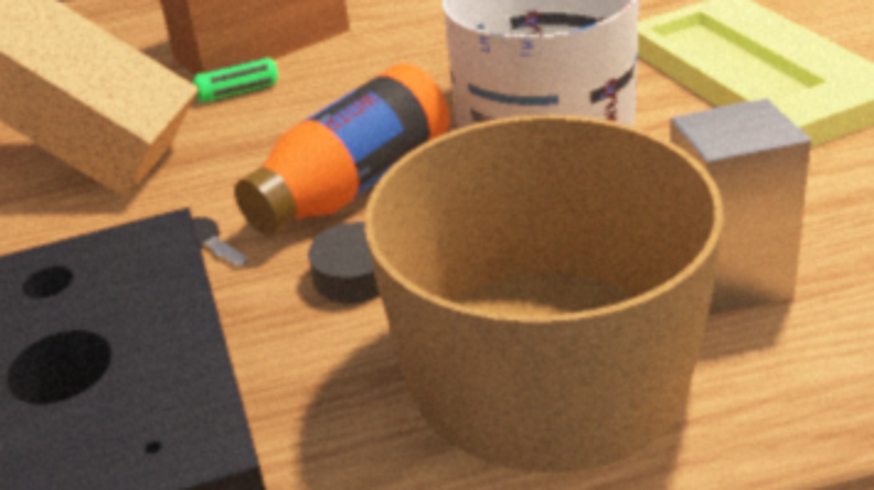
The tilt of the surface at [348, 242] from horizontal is 0 degrees.
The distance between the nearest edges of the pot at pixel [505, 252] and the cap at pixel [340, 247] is 1.0 inches.
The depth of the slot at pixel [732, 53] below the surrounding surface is 0.3 inches.
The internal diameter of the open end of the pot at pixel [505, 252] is 4.8 inches.
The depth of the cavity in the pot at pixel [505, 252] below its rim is 2.9 inches.
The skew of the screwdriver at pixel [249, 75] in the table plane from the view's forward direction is 75 degrees.
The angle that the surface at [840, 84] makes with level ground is 0 degrees.
